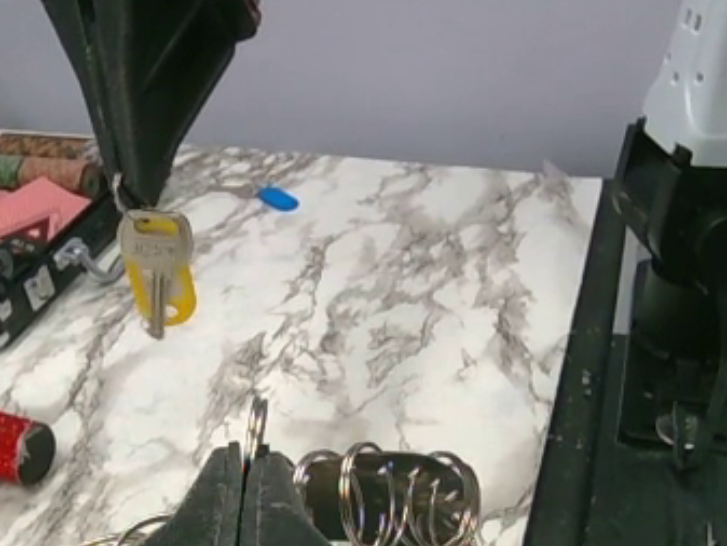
Which is nearer to us in this shot, the spot at (216, 266) or the spot at (652, 296)?
Answer:
The spot at (652, 296)
I want the one farther from the camera, the spot at (492, 374) or the spot at (270, 216).
Answer:
The spot at (270, 216)
ok so the spot at (596, 419) and the spot at (471, 290), which one is further away from the camera in this shot
Answer:
The spot at (471, 290)
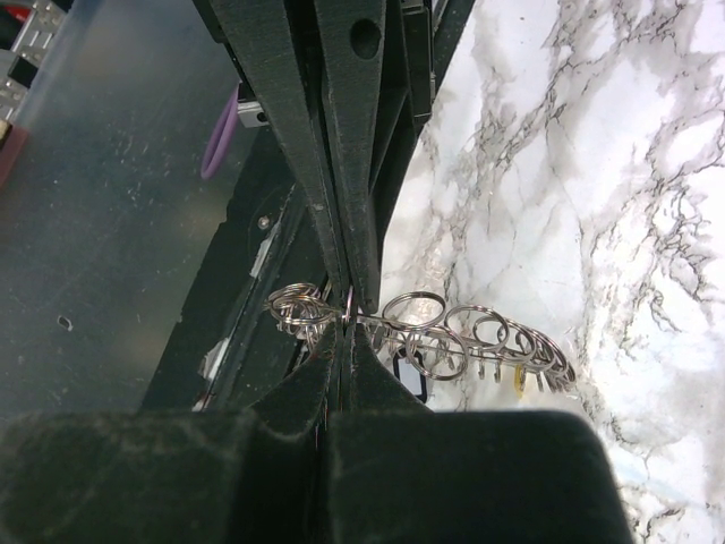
Which is nearer to us in this shot, the spot at (19, 96) or the spot at (452, 226)?
Answer:
The spot at (452, 226)
I want the one farther from the camera, the spot at (26, 410) or the spot at (450, 168).
Answer:
The spot at (26, 410)
ok so the spot at (221, 217) and the spot at (101, 110), which one is further away from the camera in this shot
Answer:
The spot at (101, 110)
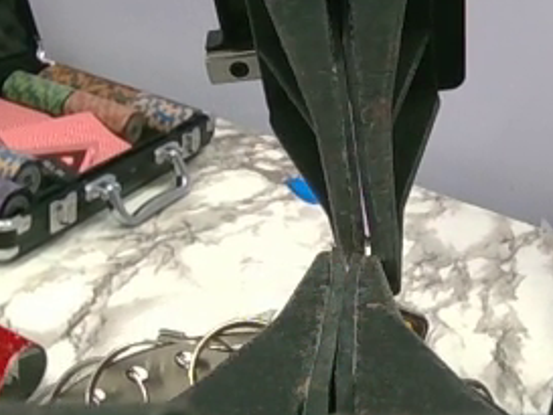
Which is nearer to us in this shot, the spot at (545, 233) or the spot at (446, 67)?
Answer:
The spot at (446, 67)
I want the one farther from the camera, the spot at (527, 9) or the spot at (523, 367).
Answer:
The spot at (527, 9)
ok so the spot at (551, 310) and the spot at (325, 13), which one is further away from the camera in this shot
Answer:
The spot at (551, 310)
